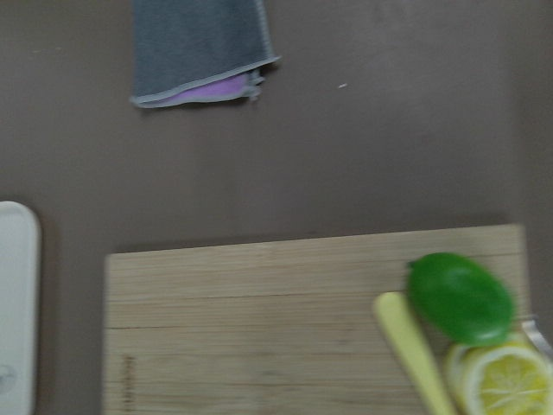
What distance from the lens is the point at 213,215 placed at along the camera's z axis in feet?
1.132

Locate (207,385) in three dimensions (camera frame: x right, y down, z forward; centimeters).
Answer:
(-5.3, 13.5, 30.2)

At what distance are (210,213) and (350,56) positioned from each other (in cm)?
18.0

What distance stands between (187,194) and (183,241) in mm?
41

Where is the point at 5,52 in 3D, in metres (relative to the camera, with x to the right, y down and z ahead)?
(-0.275, -0.156, 0.402)

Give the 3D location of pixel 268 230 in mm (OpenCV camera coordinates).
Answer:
(-8, 20, 334)

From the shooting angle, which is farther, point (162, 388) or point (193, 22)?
point (193, 22)

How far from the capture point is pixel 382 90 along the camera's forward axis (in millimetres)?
332

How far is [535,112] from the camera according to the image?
0.308 metres

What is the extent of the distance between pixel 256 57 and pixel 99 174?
0.179 meters

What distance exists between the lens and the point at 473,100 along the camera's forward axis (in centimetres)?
31.8

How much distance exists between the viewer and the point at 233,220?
34.1 centimetres

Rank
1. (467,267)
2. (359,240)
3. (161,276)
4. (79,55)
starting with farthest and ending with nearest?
(79,55)
(161,276)
(359,240)
(467,267)

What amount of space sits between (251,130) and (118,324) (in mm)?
193

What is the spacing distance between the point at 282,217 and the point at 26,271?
0.232 meters

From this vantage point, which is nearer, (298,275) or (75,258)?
(298,275)

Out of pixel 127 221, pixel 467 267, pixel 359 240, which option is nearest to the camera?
pixel 467 267

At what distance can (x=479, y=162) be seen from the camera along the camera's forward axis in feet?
1.020

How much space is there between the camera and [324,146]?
335 millimetres

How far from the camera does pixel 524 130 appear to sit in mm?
308

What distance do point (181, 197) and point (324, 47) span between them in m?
0.181

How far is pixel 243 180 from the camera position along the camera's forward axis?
345mm

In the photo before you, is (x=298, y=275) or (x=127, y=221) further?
(x=127, y=221)
